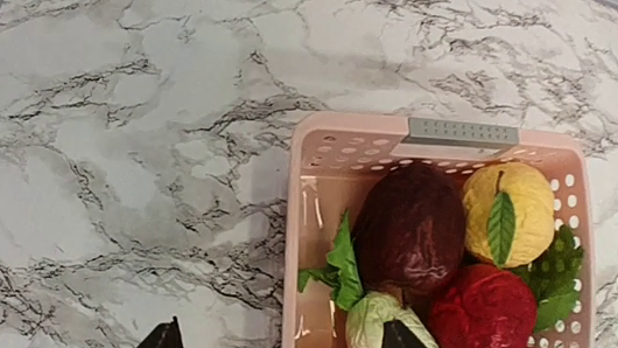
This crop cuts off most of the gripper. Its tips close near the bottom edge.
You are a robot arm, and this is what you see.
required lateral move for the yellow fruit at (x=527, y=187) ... Right.
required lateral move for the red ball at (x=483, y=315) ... Right.
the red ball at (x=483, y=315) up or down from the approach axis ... Down.
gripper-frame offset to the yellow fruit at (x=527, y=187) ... 15.8 cm to the right; 3.1 cm down; 11.9 cm forward.
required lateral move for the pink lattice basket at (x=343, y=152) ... Right.
